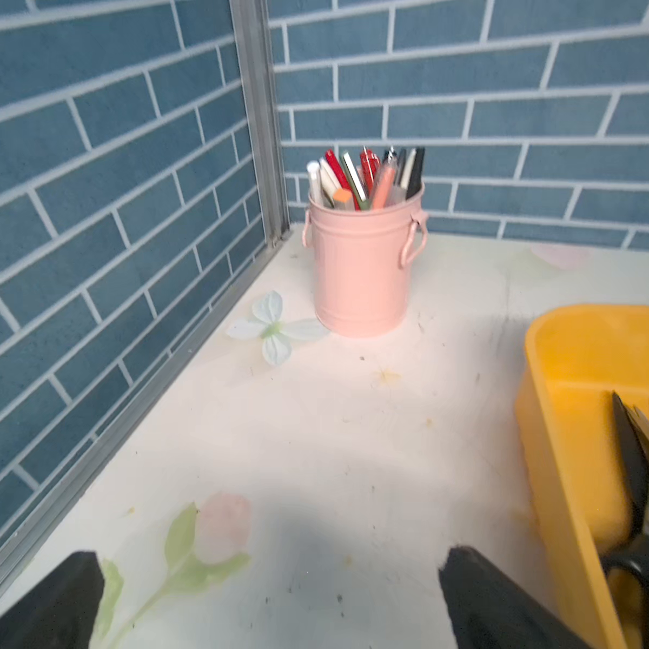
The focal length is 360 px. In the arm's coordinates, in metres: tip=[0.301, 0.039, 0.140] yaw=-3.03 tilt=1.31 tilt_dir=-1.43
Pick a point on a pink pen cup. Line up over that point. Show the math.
Pink pen cup: pixel (366, 253)
Going straight down, the gripper lands: below the picture
Offset right in the picture ≈ 0.071 m
Offset up in the picture ≈ 0.229 m
Picture right, in the arm's axes = (cos(yaw), sin(yaw)) = (cos(-3.03), sin(-3.03)) = (-0.994, -0.111)
Picture up, in the arm's axes = (-sin(yaw), cos(yaw)) = (0.111, -0.994)
Move = offset right × picture right + offset up × picture up = 0.071 × (-0.994, -0.111) + 0.229 × (0.111, -0.994) = (-0.045, -0.236) m
Goal = tip + move = (0.301, 0.039) + (-0.045, -0.236) = (0.256, -0.197) m
Length of the move = √((-0.045)² + (-0.236)²) = 0.240 m
Lined up before the move (within 0.02 m)? 0.240 ≥ 0.02, so no
